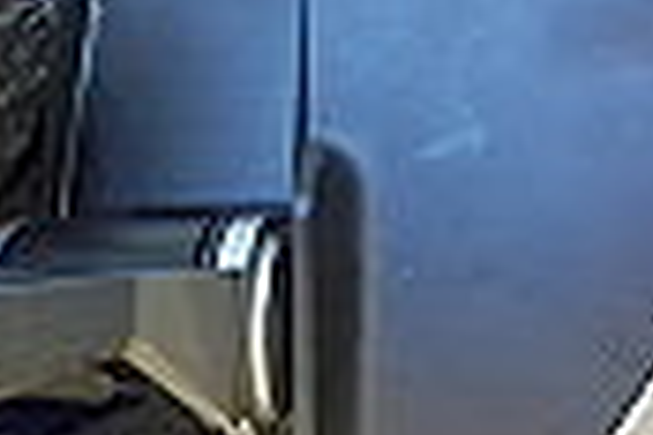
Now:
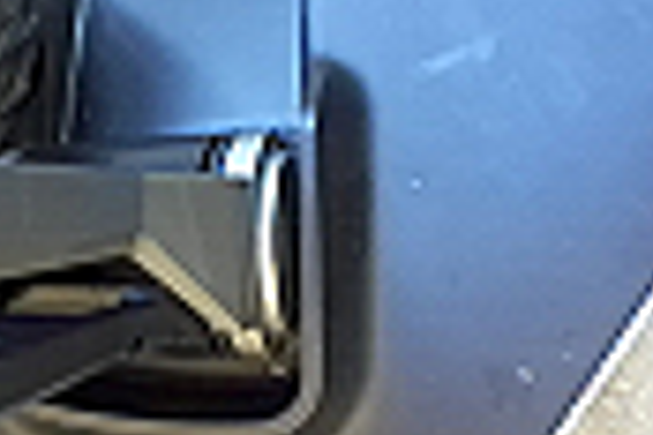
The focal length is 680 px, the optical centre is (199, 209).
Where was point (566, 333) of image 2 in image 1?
[556, 429]
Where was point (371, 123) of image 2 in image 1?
[365, 209]
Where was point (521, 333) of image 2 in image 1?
[511, 427]
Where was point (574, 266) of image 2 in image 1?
[563, 361]
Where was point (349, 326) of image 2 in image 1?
[340, 412]
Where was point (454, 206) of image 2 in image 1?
[445, 295]
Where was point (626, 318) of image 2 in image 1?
[615, 416]
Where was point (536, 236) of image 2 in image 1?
[526, 329]
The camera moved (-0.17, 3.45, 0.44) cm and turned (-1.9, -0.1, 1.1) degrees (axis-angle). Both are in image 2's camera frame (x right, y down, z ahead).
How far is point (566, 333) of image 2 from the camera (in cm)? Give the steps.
Same point in image 1: (556, 429)
Lens distortion: small
With the camera's turn undone = (556, 429) rotated by (1.9, 0.1, -1.1) degrees = (558, 398)
Parallax in y = 398 - 333 = 65 px
Pixels from centre = 398 - 209 = 189 px
Depth = (focal length · move down - pixels from centre · move ahead) / parallax = (680 · 3.45 - 189 · 0.44) / 65 = (2346 - 83.16) / 65 = 2262.84 / 65 = 34.8 cm
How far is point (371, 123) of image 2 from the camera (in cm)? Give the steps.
Same point in image 1: (365, 209)
Lens distortion: small
With the camera's turn undone = (365, 209) rotated by (1.9, 0.1, -1.1) degrees = (366, 183)
Parallax in y = 183 - 123 = 60 px
Pixels from centre = 183 - 209 = -26 px
Depth = (focal length · move down - pixels from centre · move ahead) / parallax = (680 · 3.45 - (-26) · 0.44) / 60 = (2346 - (-11.44)) / 60 = 2357.44 / 60 = 39.3 cm
